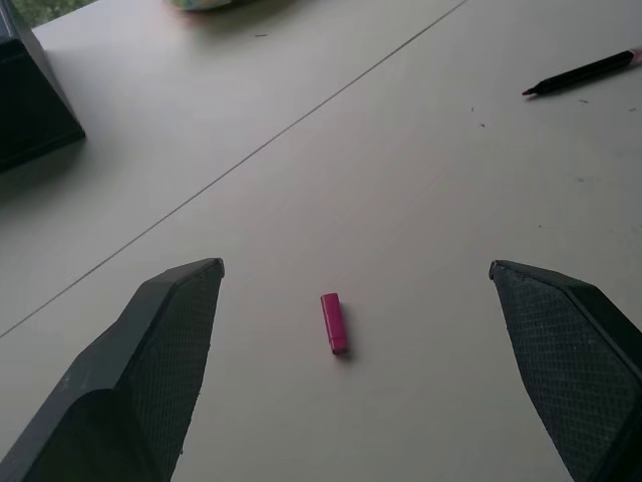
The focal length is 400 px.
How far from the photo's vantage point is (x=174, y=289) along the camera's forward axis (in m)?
0.073

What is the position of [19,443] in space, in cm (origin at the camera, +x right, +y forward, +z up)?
(-4.0, 5.1, -2.7)

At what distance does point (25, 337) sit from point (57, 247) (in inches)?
2.42

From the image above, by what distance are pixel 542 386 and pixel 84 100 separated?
1.308 feet

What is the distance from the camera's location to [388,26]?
0.379 m

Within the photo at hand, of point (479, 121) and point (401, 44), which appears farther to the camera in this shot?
point (401, 44)

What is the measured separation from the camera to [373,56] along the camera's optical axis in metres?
0.351

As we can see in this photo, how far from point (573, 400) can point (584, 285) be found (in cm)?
2.2

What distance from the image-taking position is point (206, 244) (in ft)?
0.805

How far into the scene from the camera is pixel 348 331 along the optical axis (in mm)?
205

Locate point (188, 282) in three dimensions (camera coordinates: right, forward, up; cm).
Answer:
(-2.7, 7.8, -0.8)

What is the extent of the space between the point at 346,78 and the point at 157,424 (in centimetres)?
32.3

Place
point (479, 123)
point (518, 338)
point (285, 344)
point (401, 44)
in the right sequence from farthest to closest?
point (401, 44) > point (479, 123) > point (285, 344) > point (518, 338)

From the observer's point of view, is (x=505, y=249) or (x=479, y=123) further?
(x=479, y=123)

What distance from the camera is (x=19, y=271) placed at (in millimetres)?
243

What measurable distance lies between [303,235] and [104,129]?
0.204m

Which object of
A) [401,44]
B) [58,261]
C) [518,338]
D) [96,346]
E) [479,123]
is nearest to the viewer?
[96,346]

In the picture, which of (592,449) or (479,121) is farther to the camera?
(479,121)

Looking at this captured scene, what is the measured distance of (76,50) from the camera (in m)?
0.394

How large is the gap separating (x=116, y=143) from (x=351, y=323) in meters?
0.239

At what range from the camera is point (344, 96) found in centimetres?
32.0

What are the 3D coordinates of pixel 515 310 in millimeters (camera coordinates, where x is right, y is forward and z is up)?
(45, 92, -16)

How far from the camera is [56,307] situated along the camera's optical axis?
22.7cm
